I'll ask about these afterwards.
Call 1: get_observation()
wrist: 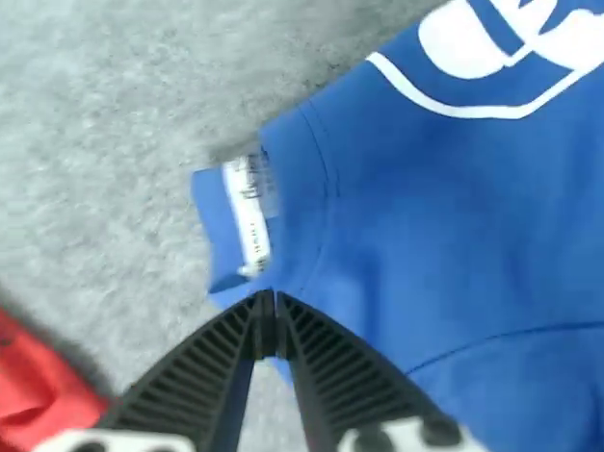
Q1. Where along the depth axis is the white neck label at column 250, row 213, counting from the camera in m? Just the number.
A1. 0.189

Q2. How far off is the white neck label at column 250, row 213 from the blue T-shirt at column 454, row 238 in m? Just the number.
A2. 0.085

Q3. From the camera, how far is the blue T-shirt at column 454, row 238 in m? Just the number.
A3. 0.175

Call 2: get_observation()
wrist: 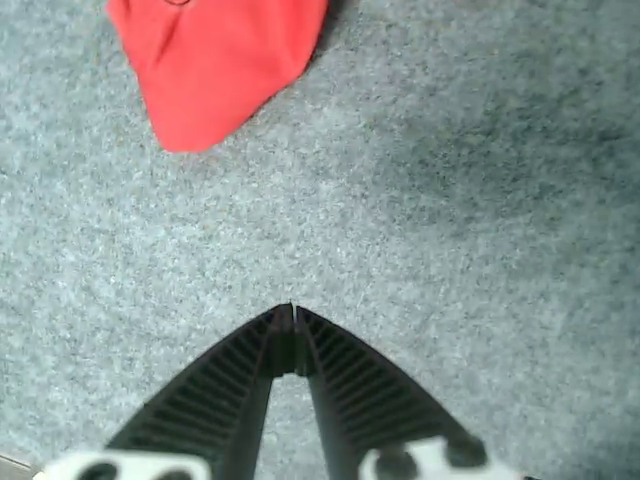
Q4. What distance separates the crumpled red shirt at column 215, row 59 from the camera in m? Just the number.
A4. 0.176

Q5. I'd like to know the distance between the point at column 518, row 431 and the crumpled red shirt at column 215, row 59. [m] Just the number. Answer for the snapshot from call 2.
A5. 0.206

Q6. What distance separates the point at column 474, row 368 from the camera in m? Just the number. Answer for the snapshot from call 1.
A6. 0.176

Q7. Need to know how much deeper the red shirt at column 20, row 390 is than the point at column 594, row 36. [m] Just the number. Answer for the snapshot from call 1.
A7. 0.027

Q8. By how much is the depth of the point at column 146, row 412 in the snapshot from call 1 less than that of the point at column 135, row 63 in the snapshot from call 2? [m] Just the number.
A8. 0.096

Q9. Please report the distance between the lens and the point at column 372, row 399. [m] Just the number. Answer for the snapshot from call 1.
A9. 0.088

